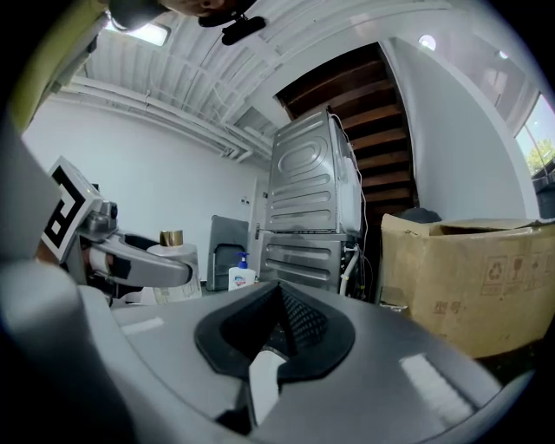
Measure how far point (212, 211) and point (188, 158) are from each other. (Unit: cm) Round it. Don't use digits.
ninety-one centimetres
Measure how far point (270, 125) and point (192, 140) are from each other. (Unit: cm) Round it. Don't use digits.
one hundred twenty-eight centimetres
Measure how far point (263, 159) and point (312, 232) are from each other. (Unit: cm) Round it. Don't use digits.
two hundred forty-eight centimetres
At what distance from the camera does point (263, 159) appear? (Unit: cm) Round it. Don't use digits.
two hundred sixty-four centimetres
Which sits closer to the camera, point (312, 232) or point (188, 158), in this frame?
point (312, 232)
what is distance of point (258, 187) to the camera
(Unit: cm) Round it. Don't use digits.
two hundred sixty-six centimetres
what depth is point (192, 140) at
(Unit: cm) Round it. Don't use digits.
one hundred sixty-nine centimetres
